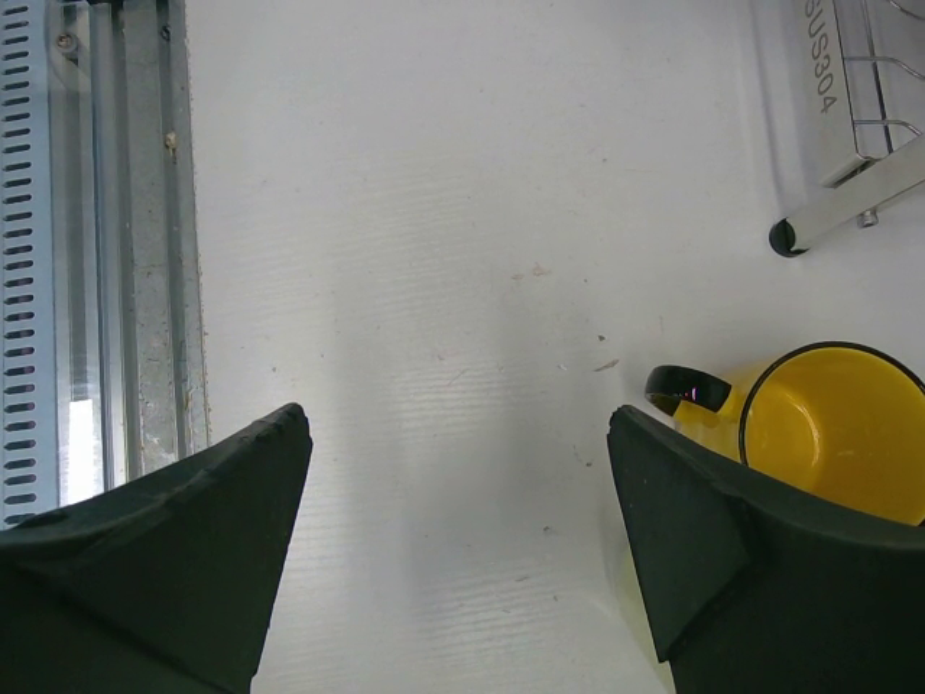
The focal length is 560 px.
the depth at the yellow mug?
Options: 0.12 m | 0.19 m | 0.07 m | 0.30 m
0.30 m
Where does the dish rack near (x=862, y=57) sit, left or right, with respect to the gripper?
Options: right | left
right
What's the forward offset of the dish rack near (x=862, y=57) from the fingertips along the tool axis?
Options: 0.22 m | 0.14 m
0.22 m
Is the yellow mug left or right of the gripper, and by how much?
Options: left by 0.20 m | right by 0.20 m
right by 0.20 m
